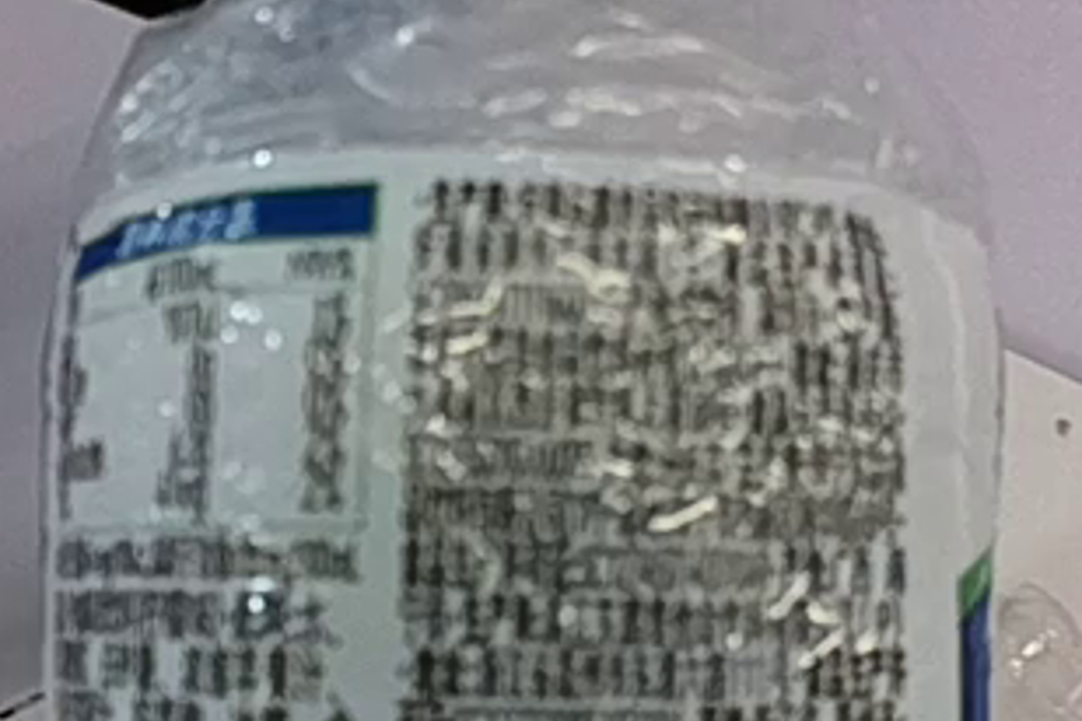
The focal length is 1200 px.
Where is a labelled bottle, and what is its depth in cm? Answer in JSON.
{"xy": [526, 334], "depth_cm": 5.6}
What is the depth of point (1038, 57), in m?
0.665
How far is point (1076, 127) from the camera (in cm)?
66.2
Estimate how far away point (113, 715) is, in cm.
5.5
